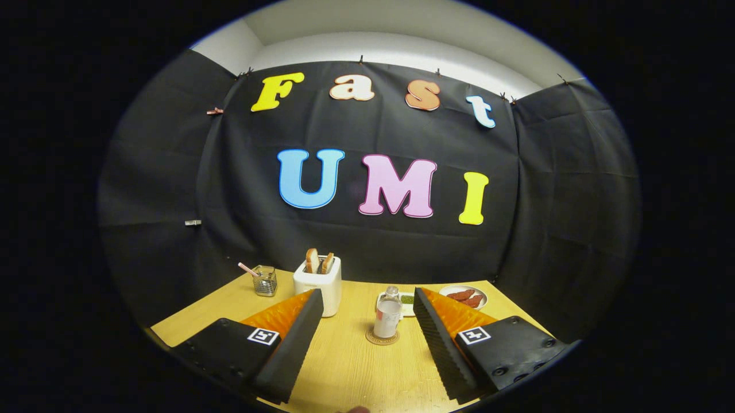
Input: Which of the plate near <466, 296> or the round cork coaster near <381, 341> is the shorter distance from the camera?
Output: round cork coaster
Input: what depth is the white toaster near <319, 282> at
Report lengths in centimeters. Just the number.
Output: 45.7
Input: depth check: the point at <359, 329> vs the point at <396, 225>, which is farther
Output: point at <396, 225>
Input: I need to know which is nearer the camera, the point at <456, 139> or the point at <441, 286>.
Output: point at <441, 286>
Input: How far from the camera would you say the point at <220, 209> is, in centimeters? Just the number.
Output: 75.6
Input: The point at <233, 205> is how far from the camera, in centimeters? Just the number.
Output: 76.5
